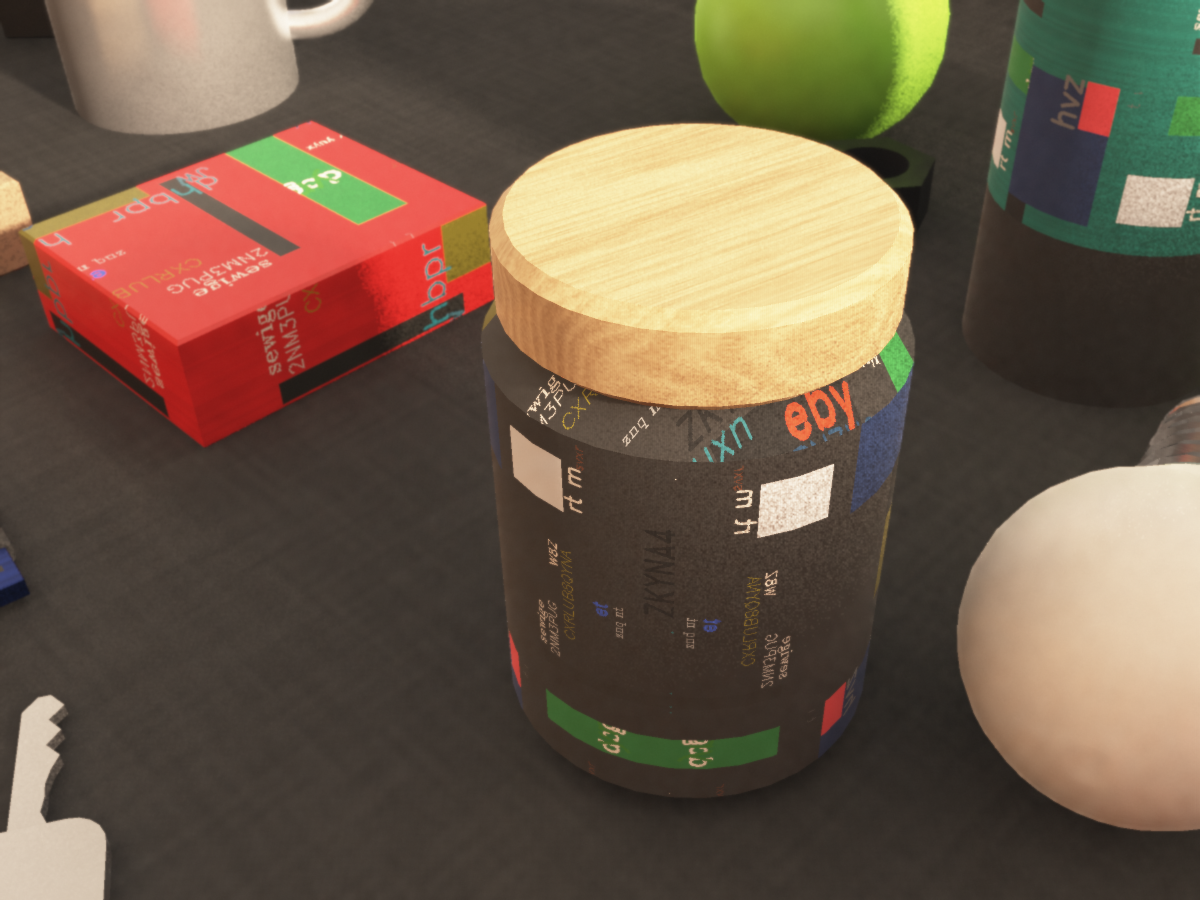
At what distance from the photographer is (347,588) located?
25.5 cm

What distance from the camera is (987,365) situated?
1.020 ft

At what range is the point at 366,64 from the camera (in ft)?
1.557

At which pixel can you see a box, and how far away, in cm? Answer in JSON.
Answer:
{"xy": [260, 275], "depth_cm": 29.6}

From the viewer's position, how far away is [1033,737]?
0.187 metres

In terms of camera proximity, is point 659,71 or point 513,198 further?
point 659,71

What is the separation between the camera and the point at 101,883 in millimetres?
199

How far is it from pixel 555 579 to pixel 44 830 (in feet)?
0.314

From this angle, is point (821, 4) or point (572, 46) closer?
point (821, 4)

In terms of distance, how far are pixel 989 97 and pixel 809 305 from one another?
31.9 centimetres

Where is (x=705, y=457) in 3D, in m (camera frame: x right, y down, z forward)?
(0.014, 0.001, 0.164)

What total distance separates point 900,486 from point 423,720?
0.378 feet

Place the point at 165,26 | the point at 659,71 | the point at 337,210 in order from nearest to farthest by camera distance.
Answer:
the point at 337,210 < the point at 165,26 < the point at 659,71

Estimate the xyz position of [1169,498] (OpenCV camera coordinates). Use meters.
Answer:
(0.083, 0.007, 0.186)

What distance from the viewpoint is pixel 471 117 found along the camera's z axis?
0.435 metres

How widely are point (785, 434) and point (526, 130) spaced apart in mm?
284

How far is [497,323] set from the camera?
18.6cm

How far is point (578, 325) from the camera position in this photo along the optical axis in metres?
0.160
